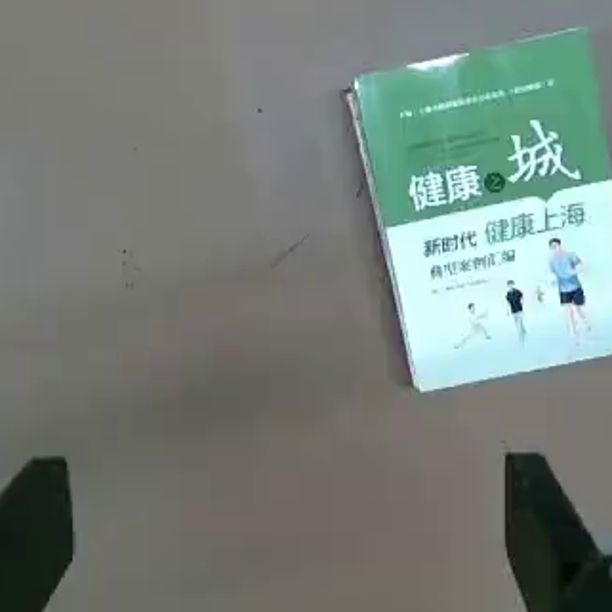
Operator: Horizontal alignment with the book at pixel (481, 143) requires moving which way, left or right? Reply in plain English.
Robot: From the hand's current position, the book at pixel (481, 143) is to the right.
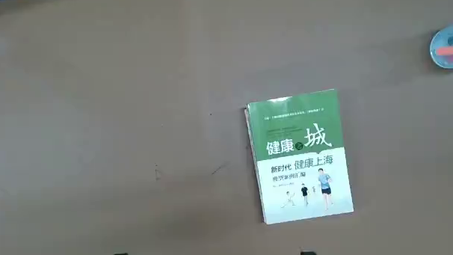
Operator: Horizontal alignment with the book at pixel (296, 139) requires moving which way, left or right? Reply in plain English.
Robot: From the hand's current position, the book at pixel (296, 139) is to the right.
